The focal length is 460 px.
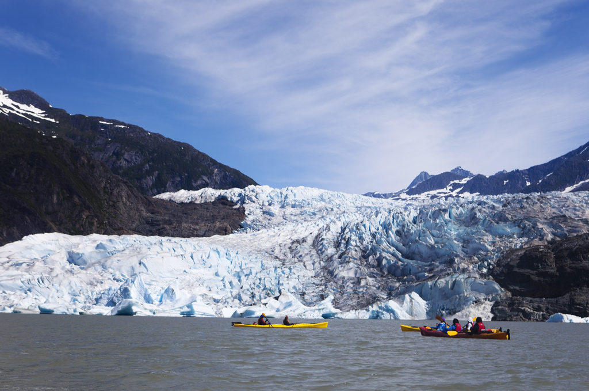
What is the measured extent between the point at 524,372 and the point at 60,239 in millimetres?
64765

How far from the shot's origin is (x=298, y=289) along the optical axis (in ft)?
189

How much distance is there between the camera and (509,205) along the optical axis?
64.2m

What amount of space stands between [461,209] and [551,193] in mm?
15611

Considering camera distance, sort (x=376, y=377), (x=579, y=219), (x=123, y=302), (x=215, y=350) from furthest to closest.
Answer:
(x=579, y=219) → (x=123, y=302) → (x=215, y=350) → (x=376, y=377)

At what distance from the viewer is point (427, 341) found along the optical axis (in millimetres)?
27484

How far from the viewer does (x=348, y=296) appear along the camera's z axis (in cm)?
5641

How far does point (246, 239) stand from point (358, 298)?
80.1 feet

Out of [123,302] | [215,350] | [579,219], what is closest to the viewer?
[215,350]

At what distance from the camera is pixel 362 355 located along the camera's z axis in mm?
20266

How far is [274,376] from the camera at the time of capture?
1478 centimetres

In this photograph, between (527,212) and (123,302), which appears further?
(527,212)

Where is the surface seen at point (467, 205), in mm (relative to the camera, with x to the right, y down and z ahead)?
(24794, 1480, 65688)

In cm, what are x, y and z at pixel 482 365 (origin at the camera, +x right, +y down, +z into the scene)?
(727, 657, 1773)

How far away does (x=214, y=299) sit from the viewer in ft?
179

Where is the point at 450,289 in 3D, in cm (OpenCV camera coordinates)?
(1742, 1050, 5144)

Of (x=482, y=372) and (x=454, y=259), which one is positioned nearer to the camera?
(x=482, y=372)

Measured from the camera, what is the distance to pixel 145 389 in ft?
40.8

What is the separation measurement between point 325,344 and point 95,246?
157 ft

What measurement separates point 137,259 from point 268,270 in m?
16.6

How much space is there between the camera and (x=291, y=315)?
5234 centimetres

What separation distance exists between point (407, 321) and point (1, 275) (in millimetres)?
46409

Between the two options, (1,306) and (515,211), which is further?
(515,211)
